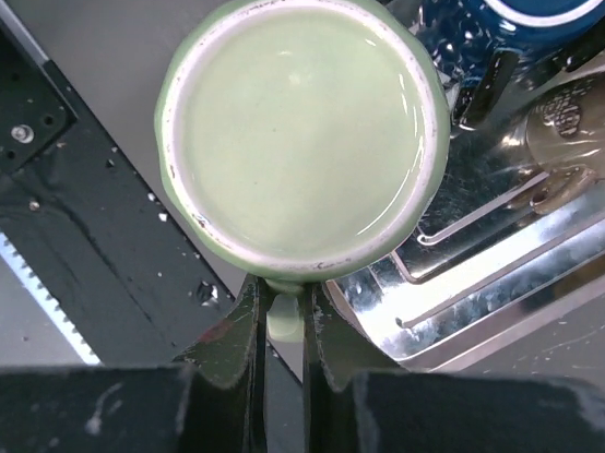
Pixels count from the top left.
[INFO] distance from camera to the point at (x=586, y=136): 22.3 centimetres
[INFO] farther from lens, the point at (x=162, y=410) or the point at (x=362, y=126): The point at (x=362, y=126)
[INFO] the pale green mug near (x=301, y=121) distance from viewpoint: 10.8 centimetres
